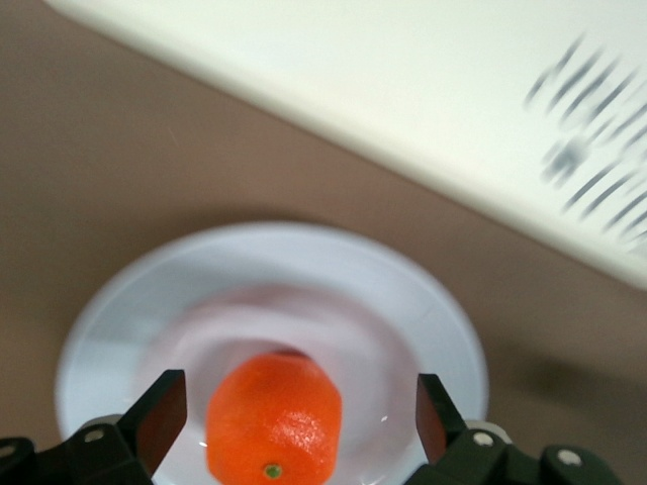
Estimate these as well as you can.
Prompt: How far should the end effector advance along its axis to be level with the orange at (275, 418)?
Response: 0.007 m

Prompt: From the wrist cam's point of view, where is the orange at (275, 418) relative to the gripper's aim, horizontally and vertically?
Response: 0.012 m to the left, 0.014 m down

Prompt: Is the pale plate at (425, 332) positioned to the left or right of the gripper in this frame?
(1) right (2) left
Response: (1) right

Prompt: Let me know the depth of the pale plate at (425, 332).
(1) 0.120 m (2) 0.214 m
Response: (2) 0.214 m

